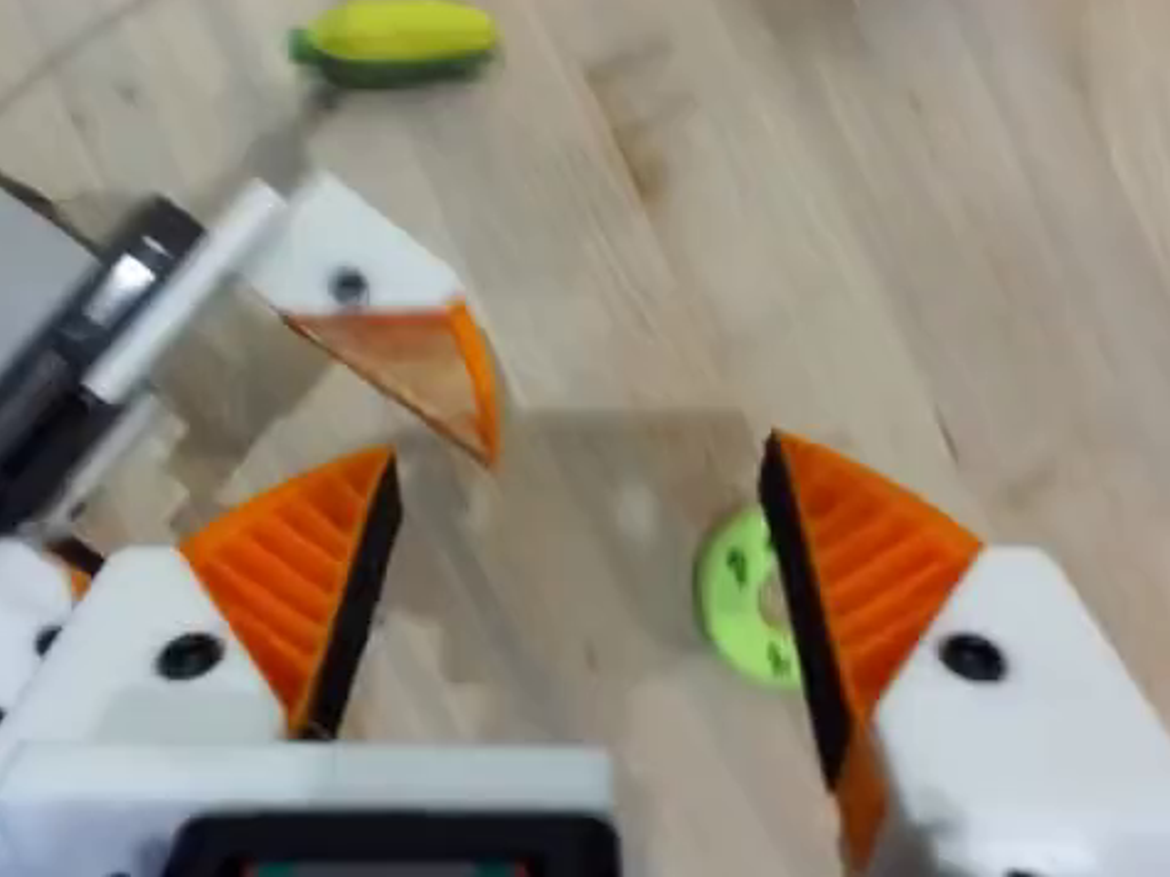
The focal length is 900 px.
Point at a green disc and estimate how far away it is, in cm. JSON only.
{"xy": [742, 594], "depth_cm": 43.0}
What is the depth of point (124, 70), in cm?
41.9
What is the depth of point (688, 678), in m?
0.45
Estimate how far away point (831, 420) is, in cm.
45.2
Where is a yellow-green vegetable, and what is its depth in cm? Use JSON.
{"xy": [400, 38], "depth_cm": 39.9}
